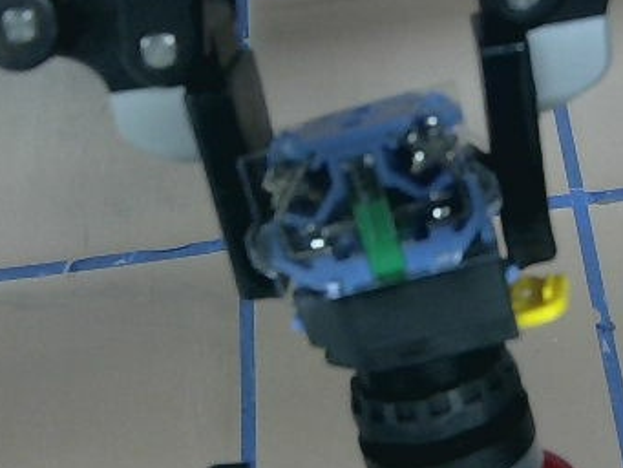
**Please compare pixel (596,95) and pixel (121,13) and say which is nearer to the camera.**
Pixel (121,13)

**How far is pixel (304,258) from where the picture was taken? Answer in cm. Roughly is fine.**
About 15 centimeters

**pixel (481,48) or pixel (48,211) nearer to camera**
Pixel (481,48)

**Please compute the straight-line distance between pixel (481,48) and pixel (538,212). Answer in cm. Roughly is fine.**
About 3 centimeters

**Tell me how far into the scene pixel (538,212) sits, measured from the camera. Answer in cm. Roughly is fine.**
About 14 centimeters

